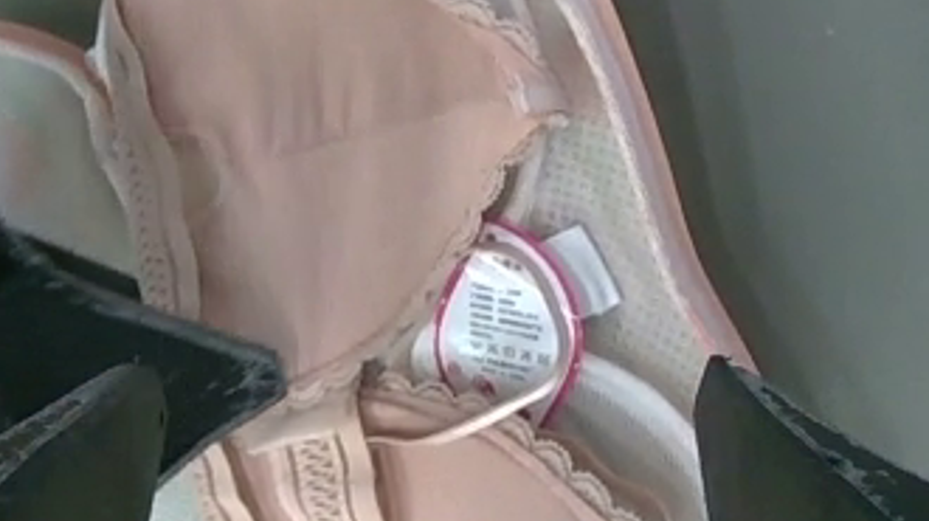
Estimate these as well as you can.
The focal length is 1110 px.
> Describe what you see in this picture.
Peach-coloured undergarments with scalloped trim lie together beside a printed tag, with dark gripper fingers reaching in from the edges.
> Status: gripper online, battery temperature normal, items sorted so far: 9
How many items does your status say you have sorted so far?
The status says 9 items have been sorted so far.
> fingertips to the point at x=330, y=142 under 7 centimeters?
no
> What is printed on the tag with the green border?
The border is pink, with small dark print inside.
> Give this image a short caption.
Gripper over lace-trimmed garments
